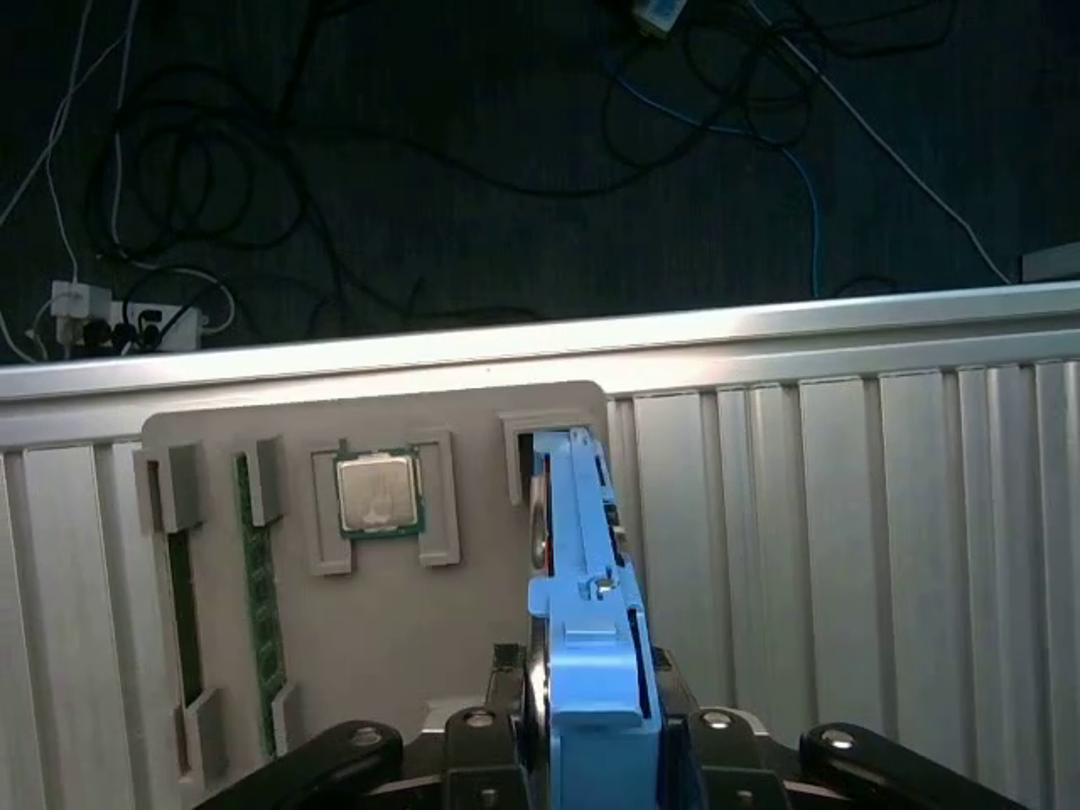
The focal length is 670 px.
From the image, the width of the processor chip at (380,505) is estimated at 36 mm.
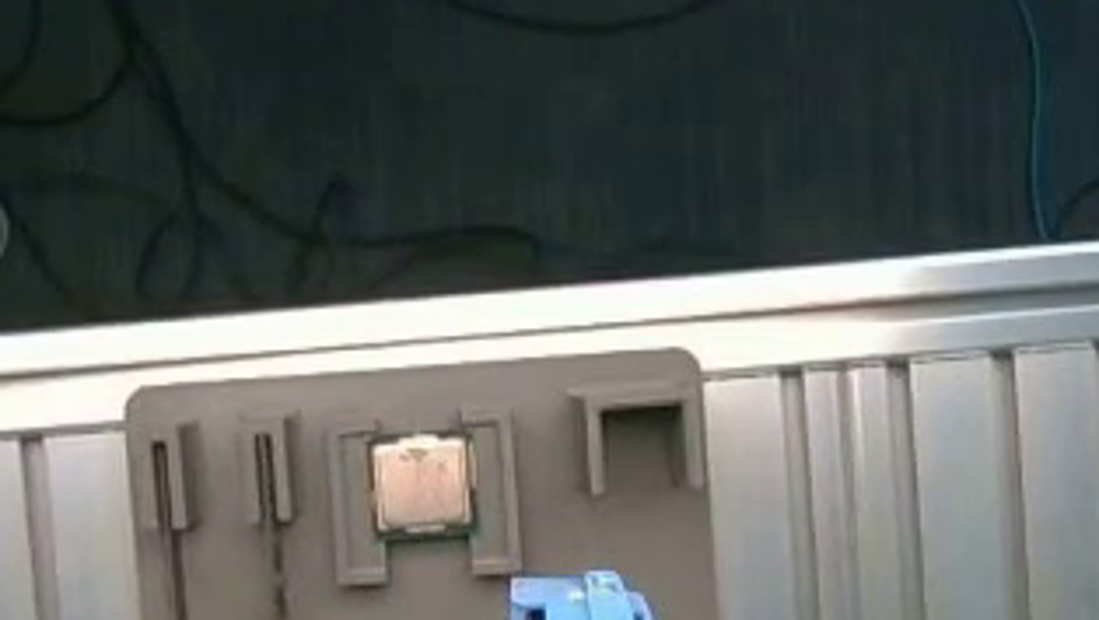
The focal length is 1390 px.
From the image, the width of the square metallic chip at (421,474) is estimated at 36 mm.
